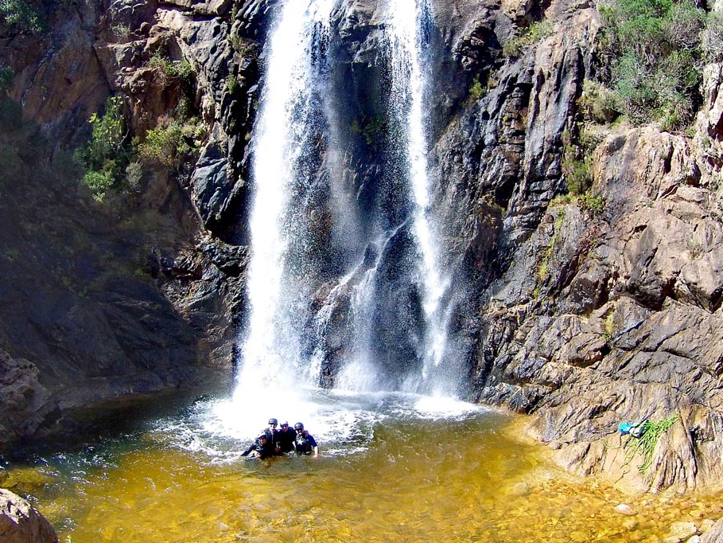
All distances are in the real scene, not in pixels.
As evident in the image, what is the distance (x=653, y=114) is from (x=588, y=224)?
364 centimetres

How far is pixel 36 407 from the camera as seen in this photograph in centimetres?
1578

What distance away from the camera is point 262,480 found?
12.6m

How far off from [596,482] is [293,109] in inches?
606

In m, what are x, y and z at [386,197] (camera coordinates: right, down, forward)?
(0.77, -2.29, 21.58)

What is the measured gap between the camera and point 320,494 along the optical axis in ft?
39.3

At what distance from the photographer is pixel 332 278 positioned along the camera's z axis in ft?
69.9

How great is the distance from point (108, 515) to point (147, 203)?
1417 centimetres

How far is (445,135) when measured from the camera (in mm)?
21471

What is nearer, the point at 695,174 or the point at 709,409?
the point at 709,409

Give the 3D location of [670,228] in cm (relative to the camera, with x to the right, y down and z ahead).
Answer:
(710, -98, 1600)

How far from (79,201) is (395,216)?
410 inches

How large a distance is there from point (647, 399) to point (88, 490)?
1084cm

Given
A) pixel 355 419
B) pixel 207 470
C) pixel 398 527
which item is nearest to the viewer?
pixel 398 527

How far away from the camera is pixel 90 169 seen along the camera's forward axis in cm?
2324

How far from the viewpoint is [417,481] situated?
12.6 meters

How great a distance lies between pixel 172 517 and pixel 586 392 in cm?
920

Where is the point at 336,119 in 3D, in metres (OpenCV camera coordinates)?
(-0.81, -4.98, 22.74)

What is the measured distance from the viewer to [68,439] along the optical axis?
48.2 feet

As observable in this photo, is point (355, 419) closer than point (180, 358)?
Yes

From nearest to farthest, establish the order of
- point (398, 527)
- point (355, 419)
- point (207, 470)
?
point (398, 527), point (207, 470), point (355, 419)

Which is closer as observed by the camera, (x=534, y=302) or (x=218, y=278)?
(x=534, y=302)

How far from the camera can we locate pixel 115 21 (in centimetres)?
2558
